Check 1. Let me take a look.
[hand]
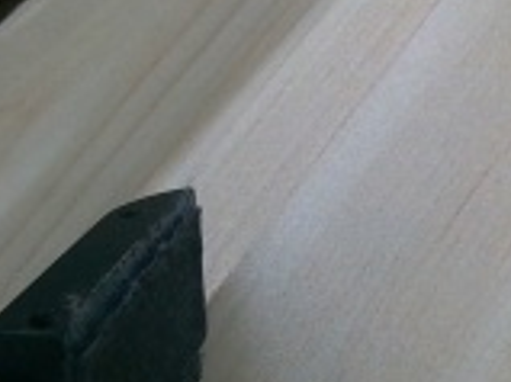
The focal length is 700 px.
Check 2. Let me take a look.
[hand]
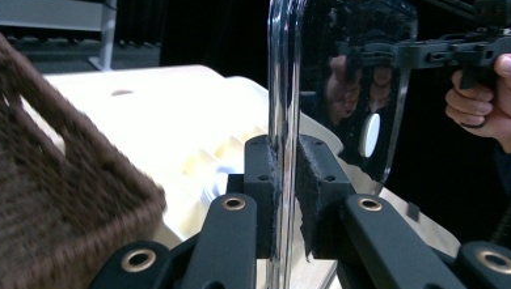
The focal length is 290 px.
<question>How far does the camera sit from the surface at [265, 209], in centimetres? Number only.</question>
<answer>8.2</answer>
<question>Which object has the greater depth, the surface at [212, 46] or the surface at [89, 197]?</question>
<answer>surface at [212, 46]</answer>
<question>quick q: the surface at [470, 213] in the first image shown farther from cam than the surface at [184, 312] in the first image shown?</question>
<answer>yes</answer>
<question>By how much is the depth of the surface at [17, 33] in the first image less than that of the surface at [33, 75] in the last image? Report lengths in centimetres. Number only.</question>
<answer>4.9</answer>
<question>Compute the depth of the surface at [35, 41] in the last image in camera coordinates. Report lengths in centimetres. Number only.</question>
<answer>171.1</answer>
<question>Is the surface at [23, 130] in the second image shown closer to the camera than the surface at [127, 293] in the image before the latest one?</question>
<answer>no</answer>
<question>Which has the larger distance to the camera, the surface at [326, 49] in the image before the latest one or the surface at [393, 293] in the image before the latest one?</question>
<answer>surface at [326, 49] in the image before the latest one</answer>
